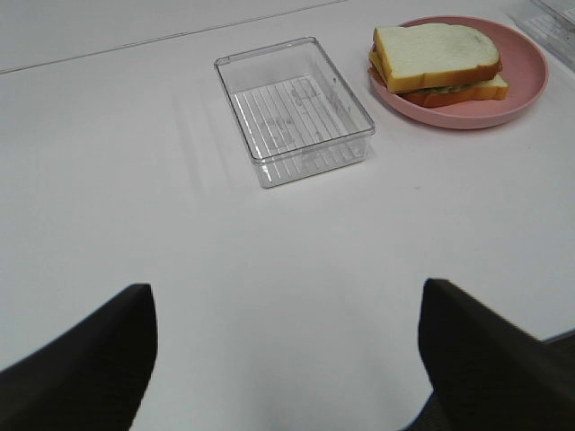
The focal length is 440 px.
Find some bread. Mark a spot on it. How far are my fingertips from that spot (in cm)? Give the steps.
Where the fingertips would meet: pixel (285, 312), depth ≈ 12.1 cm
Bread: pixel (434, 54), depth ≈ 51.9 cm
Ahead = object depth - fingertip depth = 51.9 - 12.1 = 39.8 cm
Right of the fingertips ≈ 17.3 cm
Down from the fingertips ≈ -19.6 cm
Distance = √(ahead² + right² + down²) = √(39.8² + 17.3² + (-19.6)²) = 47.6 cm
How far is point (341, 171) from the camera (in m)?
0.484
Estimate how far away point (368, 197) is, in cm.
45.7
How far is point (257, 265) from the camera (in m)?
0.412
